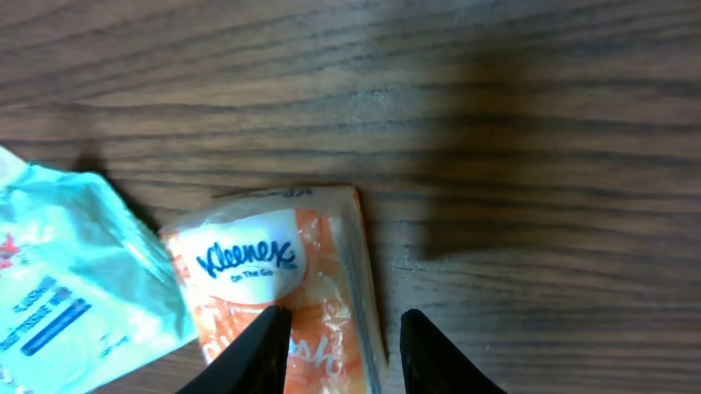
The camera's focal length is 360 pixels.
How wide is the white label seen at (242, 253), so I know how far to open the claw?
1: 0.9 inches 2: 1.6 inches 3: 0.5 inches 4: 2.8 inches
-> 1: 0.9 inches
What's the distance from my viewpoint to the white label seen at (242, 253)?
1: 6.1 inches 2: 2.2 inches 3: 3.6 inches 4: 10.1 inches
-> 3: 3.6 inches
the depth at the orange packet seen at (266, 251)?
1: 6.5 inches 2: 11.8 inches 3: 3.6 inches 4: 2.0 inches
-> 3: 3.6 inches
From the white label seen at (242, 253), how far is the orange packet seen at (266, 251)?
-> 0.3 inches
